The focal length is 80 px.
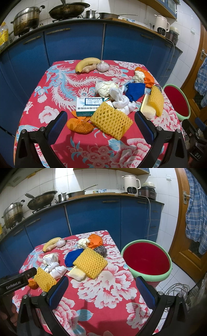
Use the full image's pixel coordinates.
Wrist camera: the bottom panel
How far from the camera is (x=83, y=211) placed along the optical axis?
0.530 m

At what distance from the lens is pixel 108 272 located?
0.768ft

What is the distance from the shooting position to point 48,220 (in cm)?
45.7

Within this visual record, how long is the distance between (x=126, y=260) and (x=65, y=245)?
33.8 cm

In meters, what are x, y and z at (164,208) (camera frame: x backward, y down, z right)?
(-0.763, -0.661, 0.902)

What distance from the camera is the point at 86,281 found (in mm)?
215

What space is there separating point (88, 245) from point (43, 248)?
0.277 metres

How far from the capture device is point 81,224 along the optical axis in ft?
1.935

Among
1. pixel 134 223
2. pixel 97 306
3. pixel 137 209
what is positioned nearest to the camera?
pixel 97 306

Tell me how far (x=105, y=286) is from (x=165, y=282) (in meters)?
0.889

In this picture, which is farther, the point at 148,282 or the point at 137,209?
the point at 137,209

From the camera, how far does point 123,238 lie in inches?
32.71

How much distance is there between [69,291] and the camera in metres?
0.189

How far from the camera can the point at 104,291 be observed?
186mm

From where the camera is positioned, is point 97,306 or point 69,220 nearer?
point 97,306

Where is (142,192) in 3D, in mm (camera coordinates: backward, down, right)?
(-780, -865, 562)

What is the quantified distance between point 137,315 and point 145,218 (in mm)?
974
